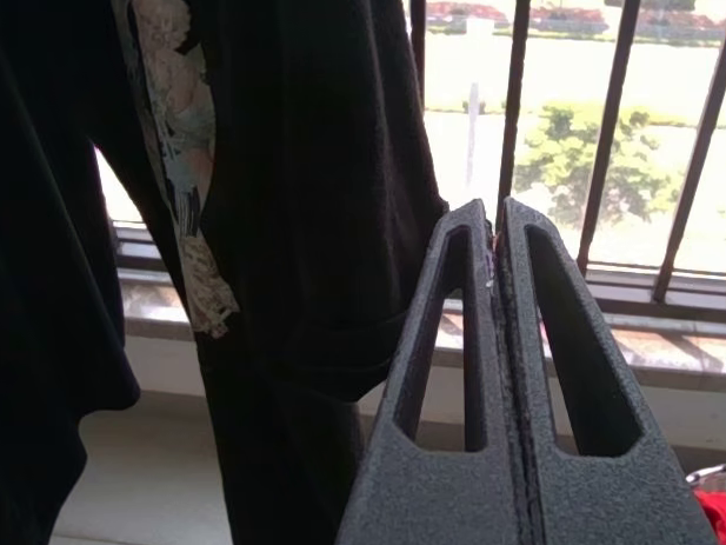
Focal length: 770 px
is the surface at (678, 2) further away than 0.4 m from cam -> yes
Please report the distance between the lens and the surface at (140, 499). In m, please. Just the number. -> 1.297
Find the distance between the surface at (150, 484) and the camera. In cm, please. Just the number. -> 131.1
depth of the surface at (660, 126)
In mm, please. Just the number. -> 982
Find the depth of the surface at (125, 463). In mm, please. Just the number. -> 1340
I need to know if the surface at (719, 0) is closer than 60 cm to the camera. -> no
